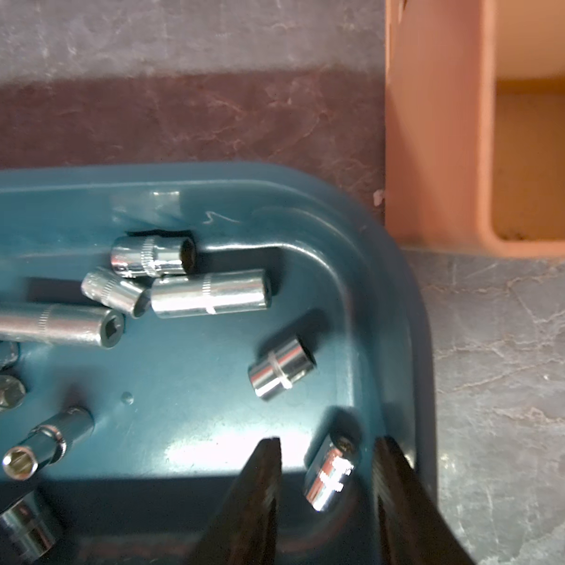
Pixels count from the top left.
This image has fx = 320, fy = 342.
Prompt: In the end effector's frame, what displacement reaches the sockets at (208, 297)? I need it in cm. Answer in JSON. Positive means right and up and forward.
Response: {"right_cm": -5, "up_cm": 2, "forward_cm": 5}

